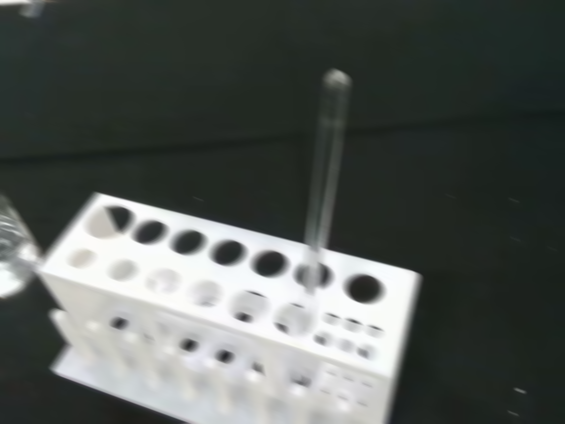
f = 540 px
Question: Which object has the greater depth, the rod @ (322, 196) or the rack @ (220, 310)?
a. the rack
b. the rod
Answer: a

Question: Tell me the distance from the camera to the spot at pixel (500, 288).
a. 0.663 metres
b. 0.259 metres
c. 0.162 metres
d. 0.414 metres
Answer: d

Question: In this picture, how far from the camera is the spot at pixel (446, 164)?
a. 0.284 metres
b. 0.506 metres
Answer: b

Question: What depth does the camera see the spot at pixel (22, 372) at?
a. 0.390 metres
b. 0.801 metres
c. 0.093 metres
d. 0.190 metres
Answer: a

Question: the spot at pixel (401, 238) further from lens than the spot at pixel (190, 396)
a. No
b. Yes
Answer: b

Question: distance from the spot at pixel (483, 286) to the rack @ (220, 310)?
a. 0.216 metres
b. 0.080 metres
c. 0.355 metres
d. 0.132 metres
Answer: a

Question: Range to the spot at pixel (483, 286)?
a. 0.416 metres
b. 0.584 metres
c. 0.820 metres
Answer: a

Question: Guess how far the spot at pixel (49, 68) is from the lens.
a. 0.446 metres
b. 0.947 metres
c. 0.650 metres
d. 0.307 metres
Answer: c

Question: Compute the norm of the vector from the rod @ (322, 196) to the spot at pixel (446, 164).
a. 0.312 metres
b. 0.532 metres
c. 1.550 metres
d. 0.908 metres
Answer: a

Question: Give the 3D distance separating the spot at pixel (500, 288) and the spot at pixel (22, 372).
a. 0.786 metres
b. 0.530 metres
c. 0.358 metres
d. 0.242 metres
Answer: c

